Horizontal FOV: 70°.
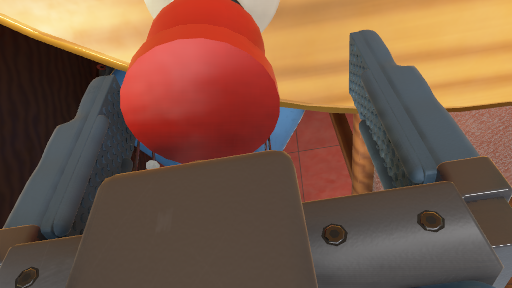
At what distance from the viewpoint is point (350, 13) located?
297mm

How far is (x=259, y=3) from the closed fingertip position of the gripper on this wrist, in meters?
0.04

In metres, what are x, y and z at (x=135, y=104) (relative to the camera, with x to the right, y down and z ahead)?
(-0.032, -0.011, 0.098)

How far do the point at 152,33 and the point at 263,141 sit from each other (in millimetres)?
48

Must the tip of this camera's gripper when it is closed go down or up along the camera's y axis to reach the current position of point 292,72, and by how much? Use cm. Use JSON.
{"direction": "up", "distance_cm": 3.8}

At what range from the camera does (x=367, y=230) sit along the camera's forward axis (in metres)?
0.07

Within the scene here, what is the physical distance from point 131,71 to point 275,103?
0.04 meters

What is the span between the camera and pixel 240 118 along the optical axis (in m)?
0.10

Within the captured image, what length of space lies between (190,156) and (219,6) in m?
0.05

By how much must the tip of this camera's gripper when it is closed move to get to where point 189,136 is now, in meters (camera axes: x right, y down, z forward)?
(-0.010, 0.024, -0.053)

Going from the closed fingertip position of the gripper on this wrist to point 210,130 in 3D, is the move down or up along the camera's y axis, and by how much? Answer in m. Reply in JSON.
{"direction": "down", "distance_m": 0.022}

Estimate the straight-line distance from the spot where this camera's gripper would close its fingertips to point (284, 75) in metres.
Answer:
0.18

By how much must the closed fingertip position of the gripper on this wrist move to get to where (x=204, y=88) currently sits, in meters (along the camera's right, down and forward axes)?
(-0.005, 0.012, -0.063)

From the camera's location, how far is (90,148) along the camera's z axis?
0.385 feet

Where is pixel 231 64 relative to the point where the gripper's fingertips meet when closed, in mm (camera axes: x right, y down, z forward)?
(2, 6, -64)

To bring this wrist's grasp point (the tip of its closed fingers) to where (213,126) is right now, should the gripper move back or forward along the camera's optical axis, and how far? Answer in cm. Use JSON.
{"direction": "back", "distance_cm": 5.5}

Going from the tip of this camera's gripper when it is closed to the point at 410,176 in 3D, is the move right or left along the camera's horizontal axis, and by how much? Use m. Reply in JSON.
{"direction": "right", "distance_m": 0.047}

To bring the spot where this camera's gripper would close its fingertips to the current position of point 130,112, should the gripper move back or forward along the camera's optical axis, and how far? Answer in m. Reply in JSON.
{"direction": "back", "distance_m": 0.056}

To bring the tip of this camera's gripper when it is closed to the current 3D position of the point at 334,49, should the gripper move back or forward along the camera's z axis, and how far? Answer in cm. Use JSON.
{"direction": "forward", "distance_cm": 16.3}

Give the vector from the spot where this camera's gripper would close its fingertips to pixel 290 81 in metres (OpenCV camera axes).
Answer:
(0.040, -0.031, 0.182)
